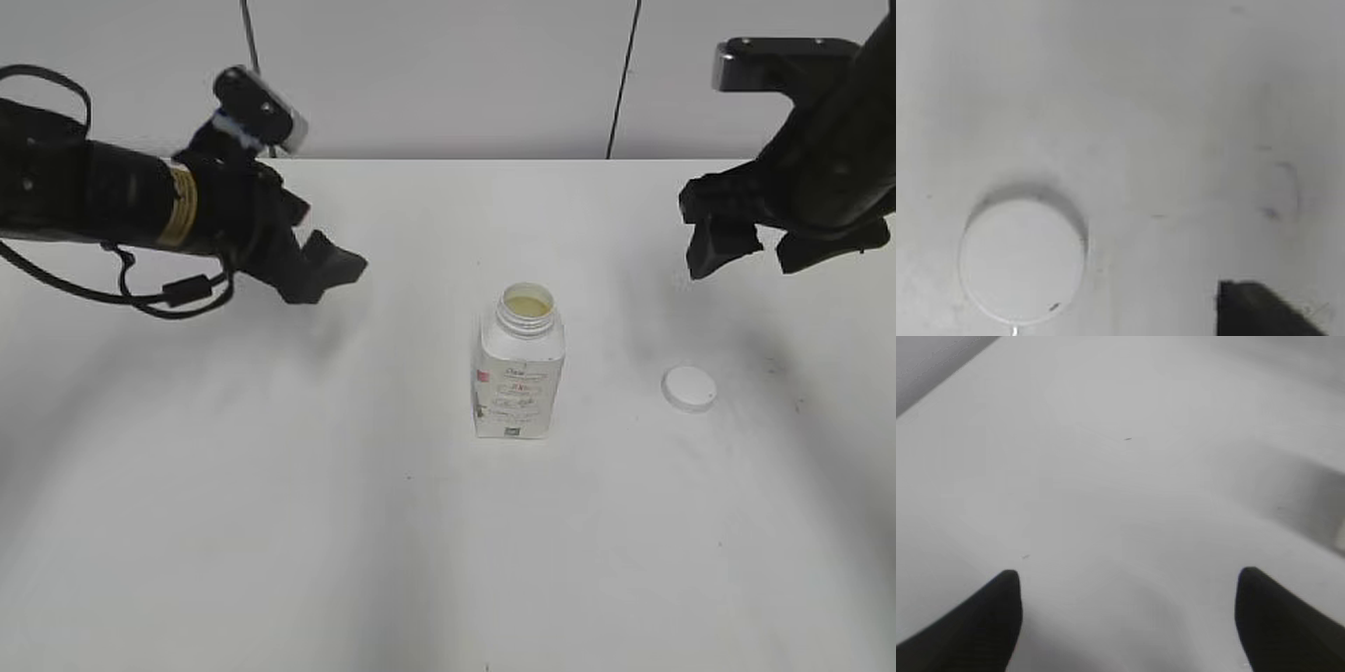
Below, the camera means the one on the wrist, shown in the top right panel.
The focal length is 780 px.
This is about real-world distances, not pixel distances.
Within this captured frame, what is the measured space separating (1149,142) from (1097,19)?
39 mm

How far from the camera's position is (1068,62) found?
0.231 meters

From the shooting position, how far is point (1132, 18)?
0.231 meters

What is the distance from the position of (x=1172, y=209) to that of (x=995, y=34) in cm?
7.4

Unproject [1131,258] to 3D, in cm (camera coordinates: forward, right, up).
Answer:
(23.8, 0.3, -2.7)

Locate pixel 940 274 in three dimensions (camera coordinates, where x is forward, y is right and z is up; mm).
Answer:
(234, -55, -33)

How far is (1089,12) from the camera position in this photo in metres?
0.230

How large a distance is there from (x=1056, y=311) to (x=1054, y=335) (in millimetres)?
11

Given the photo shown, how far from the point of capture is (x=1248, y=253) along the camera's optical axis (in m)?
0.240

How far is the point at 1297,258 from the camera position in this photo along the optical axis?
9.49 inches

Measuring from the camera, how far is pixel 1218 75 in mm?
235

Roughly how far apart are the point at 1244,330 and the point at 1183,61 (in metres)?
0.137

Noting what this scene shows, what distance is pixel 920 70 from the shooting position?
228 mm

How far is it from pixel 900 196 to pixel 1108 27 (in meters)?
0.080

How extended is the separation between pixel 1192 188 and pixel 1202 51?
4.0cm

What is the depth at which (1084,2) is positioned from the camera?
23.0cm

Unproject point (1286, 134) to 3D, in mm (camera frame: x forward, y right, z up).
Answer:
(238, 48, 10)

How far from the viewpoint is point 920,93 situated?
0.751 feet
